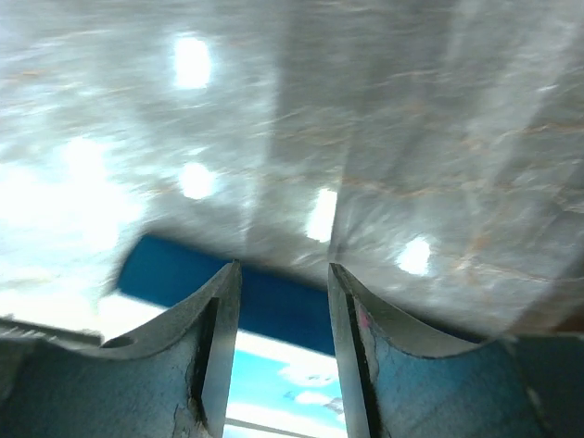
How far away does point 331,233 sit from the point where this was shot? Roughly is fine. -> 144 millimeters
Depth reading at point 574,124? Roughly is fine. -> 102 millimeters
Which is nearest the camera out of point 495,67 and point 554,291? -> point 495,67
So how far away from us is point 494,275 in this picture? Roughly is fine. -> 152 millimeters
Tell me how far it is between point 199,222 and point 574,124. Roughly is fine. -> 129 millimeters
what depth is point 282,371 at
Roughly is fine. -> 170 millimeters
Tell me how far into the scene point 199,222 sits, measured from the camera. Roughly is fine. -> 148 millimeters
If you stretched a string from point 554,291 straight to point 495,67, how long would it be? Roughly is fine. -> 111 millimeters
